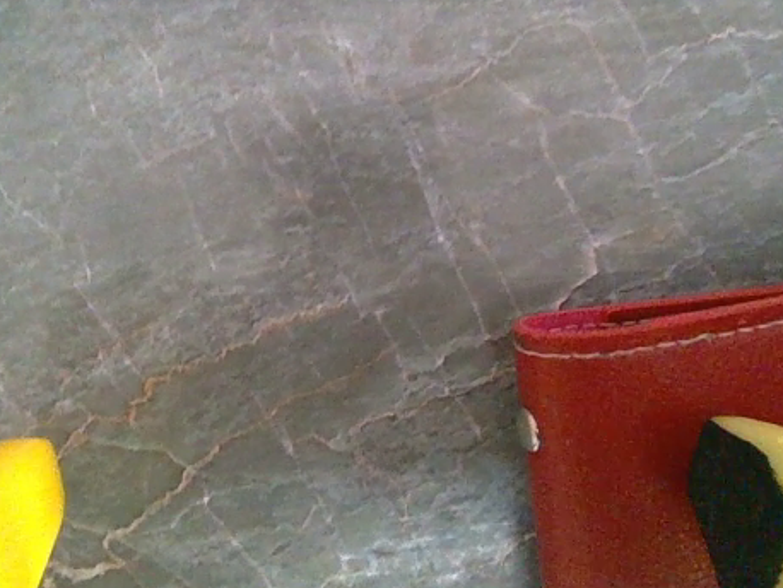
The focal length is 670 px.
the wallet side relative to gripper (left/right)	right
